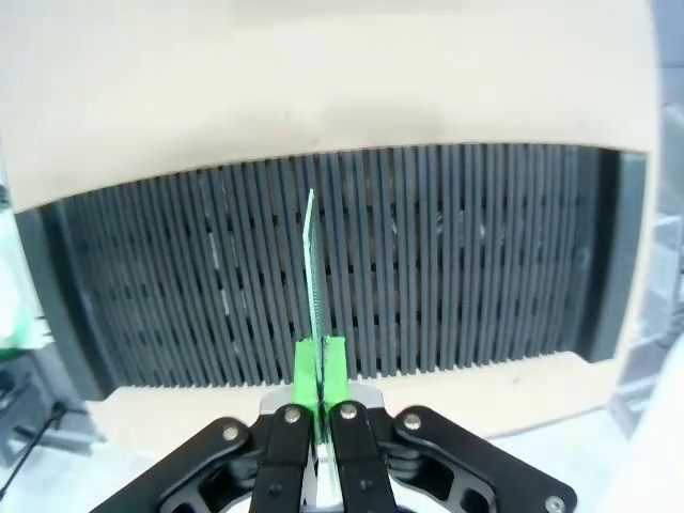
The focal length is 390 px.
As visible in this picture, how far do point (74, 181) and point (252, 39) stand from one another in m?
0.180

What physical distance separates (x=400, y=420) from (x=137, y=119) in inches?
10.45

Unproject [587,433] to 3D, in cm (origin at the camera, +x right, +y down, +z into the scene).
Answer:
(33.9, 23.6, 42.9)

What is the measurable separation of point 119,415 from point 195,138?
29.7 centimetres

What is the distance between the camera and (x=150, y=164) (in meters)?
0.254

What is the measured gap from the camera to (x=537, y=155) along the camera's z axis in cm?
23.6

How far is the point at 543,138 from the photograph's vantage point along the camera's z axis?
252 mm

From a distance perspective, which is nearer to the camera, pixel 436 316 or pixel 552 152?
pixel 552 152

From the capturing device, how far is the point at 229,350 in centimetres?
28.6

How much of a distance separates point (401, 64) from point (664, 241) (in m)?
1.479

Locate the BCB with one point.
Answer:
(313,268)

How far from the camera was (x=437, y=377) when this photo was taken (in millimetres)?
323

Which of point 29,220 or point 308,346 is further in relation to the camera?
point 29,220

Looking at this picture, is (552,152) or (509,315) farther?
(509,315)

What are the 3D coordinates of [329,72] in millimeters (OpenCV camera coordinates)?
(-10, -128, 236)

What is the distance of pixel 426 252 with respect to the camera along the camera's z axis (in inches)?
10.25

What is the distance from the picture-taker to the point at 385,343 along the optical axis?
286 mm

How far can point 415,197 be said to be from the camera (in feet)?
0.818

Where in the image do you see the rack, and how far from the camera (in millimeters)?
(428, 268), 266 millimeters
